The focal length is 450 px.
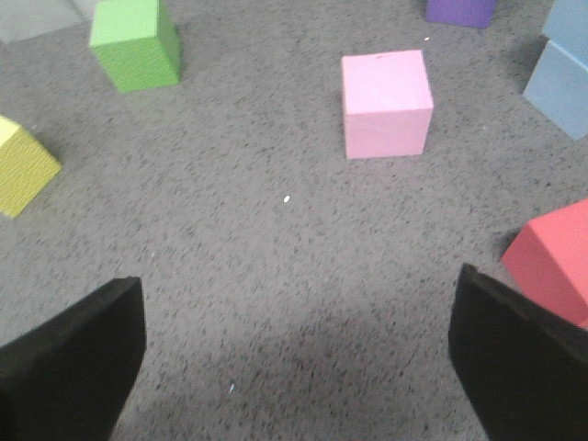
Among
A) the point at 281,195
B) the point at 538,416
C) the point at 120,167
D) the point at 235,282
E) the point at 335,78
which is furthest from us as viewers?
the point at 335,78

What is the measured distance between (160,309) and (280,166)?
5.83 inches

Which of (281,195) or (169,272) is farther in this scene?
(281,195)

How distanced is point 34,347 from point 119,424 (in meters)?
0.269

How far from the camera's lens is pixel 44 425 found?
0.067 metres

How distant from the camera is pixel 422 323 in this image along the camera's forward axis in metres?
0.306

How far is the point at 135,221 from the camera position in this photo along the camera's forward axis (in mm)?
371

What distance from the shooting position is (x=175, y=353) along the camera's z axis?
0.314 m

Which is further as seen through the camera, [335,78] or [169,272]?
[335,78]

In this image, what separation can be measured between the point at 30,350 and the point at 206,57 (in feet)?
1.414

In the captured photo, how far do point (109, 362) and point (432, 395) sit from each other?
250mm

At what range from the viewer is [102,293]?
0.295 ft

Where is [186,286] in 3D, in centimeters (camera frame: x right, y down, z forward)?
(-8.1, 6.4, 33.8)

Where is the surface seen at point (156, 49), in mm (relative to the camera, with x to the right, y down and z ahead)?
(-124, -136, 407)

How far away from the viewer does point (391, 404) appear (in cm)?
28.4

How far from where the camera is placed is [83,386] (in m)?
0.077

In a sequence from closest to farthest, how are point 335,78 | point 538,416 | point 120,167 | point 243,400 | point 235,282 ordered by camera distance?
1. point 538,416
2. point 243,400
3. point 235,282
4. point 120,167
5. point 335,78

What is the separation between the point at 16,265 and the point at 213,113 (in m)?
0.207

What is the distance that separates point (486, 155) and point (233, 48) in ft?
0.875

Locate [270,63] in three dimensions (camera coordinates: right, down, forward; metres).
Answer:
(-0.024, -0.135, 0.447)

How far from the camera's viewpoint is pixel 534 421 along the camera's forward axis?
0.247ft

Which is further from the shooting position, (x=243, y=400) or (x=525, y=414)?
(x=243, y=400)

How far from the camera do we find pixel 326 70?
0.434m
